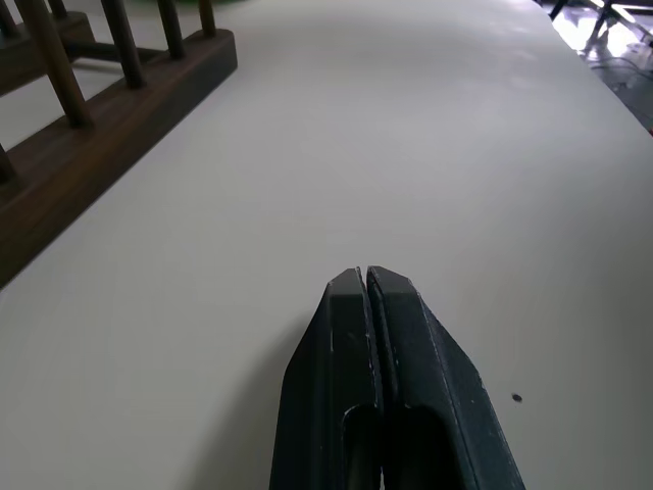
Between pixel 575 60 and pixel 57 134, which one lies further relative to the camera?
pixel 575 60

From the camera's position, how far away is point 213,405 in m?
0.10

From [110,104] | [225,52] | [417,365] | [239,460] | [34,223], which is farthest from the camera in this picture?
[225,52]

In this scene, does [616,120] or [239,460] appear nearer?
[239,460]

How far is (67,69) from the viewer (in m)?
0.14

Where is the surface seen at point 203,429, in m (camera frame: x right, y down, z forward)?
(-0.028, 0.042, 0.091)

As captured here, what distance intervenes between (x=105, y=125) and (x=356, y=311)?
144mm

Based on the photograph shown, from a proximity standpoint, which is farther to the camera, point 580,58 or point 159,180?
point 580,58

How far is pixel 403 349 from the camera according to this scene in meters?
0.07

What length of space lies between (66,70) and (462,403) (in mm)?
167

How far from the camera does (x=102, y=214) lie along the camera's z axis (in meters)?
0.15

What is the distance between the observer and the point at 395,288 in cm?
8.0

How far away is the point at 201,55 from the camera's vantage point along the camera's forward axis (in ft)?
0.71

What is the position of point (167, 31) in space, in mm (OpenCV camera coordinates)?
(-80, -109, 202)

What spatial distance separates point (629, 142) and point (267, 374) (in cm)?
20.9

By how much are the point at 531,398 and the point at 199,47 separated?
230mm

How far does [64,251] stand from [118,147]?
0.05 metres

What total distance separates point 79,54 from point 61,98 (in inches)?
4.82

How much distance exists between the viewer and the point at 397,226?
0.14m

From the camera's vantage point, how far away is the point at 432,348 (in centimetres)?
6.7

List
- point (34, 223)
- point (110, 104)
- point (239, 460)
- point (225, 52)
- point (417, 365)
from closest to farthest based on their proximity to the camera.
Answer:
point (417, 365)
point (239, 460)
point (34, 223)
point (110, 104)
point (225, 52)

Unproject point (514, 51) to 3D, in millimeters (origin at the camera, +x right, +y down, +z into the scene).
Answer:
(136, -142, 288)

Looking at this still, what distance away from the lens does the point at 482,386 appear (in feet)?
0.21
